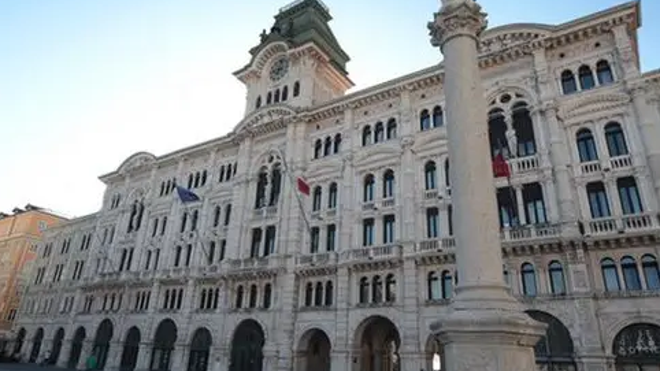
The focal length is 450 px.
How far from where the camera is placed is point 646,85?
2236 cm

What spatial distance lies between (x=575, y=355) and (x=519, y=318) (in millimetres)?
15361

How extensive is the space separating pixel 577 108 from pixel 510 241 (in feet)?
27.3

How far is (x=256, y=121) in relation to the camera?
3716cm

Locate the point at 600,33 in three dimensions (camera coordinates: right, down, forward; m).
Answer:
(14.92, -8.39, 24.20)

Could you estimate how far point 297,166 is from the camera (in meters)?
33.0

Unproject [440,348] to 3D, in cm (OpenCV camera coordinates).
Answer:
(585, 862, 2365)

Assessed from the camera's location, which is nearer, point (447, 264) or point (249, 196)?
point (447, 264)

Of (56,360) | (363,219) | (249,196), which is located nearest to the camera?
(363,219)

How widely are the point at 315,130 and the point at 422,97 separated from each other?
888 centimetres

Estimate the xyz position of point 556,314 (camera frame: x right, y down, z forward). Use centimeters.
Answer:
(1063, 602, 2082)

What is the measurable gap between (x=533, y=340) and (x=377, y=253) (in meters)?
19.1

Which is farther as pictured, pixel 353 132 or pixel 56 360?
pixel 56 360

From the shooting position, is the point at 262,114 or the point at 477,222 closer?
the point at 477,222

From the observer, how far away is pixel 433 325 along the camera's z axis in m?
7.91

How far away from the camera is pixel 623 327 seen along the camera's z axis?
64.0 feet

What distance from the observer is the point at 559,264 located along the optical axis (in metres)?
21.6

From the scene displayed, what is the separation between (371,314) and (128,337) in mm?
23945

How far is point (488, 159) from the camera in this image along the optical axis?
9344 millimetres

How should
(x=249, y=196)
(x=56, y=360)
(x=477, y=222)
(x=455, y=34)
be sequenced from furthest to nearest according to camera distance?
(x=56, y=360) → (x=249, y=196) → (x=455, y=34) → (x=477, y=222)

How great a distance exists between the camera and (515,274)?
22278mm

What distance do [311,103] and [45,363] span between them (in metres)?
36.2

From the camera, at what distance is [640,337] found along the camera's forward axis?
19224 millimetres
